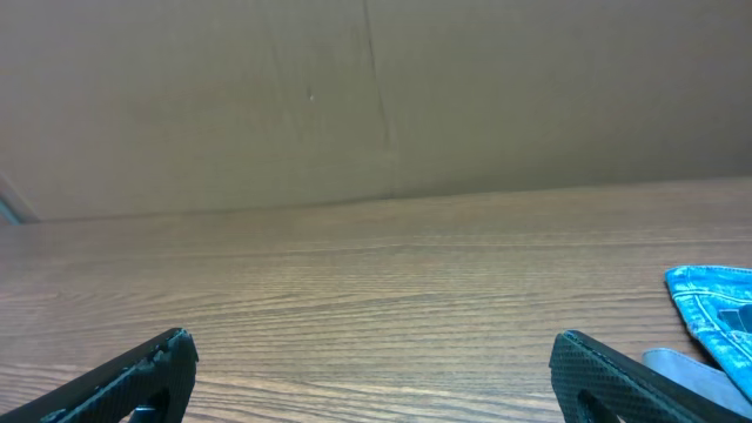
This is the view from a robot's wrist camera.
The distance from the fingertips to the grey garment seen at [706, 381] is 26.2 centimeters.
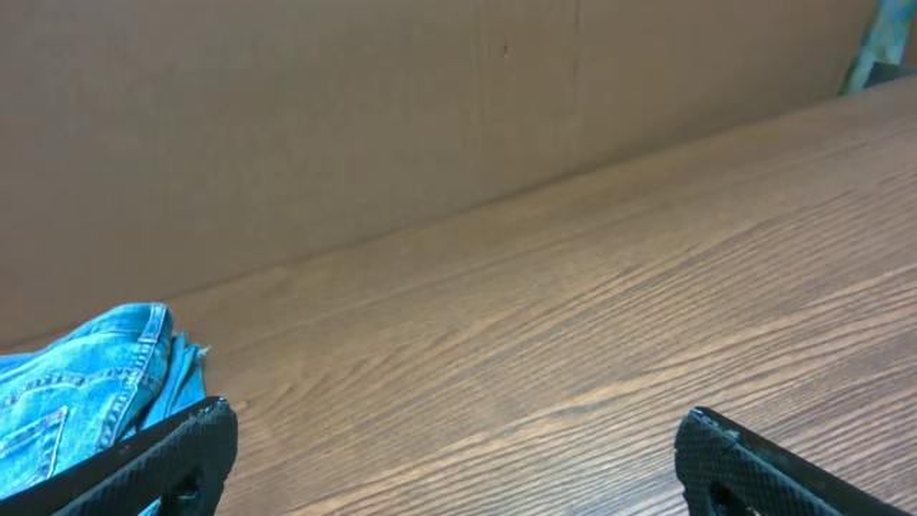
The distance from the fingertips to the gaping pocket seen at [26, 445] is 37.7 centimeters.
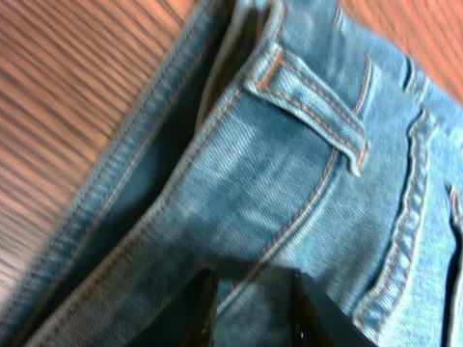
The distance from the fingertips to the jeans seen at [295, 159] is 4.0 centimeters.
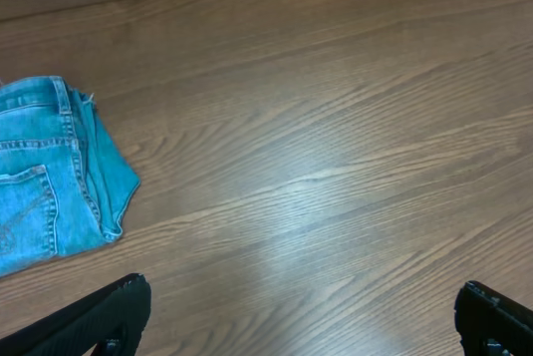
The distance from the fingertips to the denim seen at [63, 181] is 43.5 centimeters.
